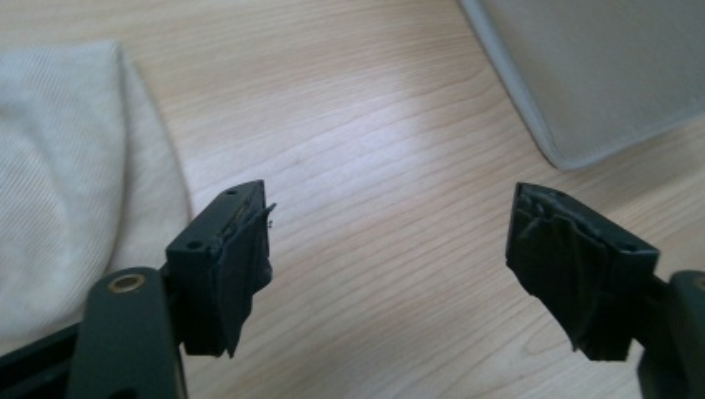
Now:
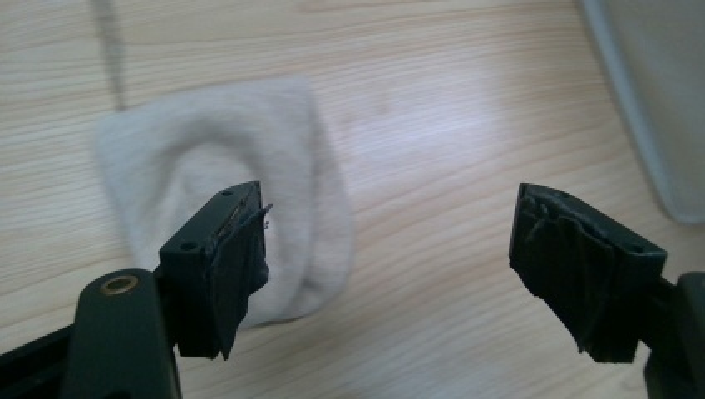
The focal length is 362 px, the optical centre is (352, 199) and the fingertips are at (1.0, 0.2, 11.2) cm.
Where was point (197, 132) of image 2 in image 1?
out of view
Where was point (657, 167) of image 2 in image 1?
[532, 113]
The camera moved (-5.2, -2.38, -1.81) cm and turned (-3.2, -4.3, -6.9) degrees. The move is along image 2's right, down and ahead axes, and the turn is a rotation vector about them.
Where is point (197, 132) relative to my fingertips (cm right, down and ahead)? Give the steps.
In image 1: out of view, so can't triangulate
Estimated depth ≈ 14.2 cm
Right of the camera = (x - centre x) * depth / focal length = (197 - 352) * 14.2 / 362 = -6.1 cm
Down from the camera = (y - centre y) * depth / focal length = (132 - 199) * 14.2 / 362 = -2.6 cm
From the fingertips = (right, down, depth) - fingertips = (-6.1, -2.6, 14.2) - (1.0, 0.2, 11.2) = (-7.1, -2.8, 3.0) cm
If I closed now, would that point be between the fingertips? no
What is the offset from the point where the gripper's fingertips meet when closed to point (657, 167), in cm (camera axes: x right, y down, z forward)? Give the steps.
In image 1: (532, 113)
Lens distortion: small
With the camera's turn undone = (532, 113) rotated by (3.2, 4.3, 6.9) degrees = (581, 113)
Shift in x = 581 - 657 = -76 px
Pixels from centre = 581 - 352 = 229 px
Depth = (focal length * move right - pixels from centre * move ahead) / shift = (362 * (-5.2) - 229 * (-1.81)) / (-76) = (-1882.4 - (-414.49)) / (-76) = -1467.91 / (-76) = 19.3 cm
Right of the camera ≈ 16.4 cm
Down from the camera ≈ -1.8 cm
From the fingertips = (right, down, depth) - fingertips = (16.4, -1.8, 19.3) - (1.0, 0.2, 11.2) = (15.4, -2.0, 8.1) cm
If I closed now, would that point be between the fingertips? no
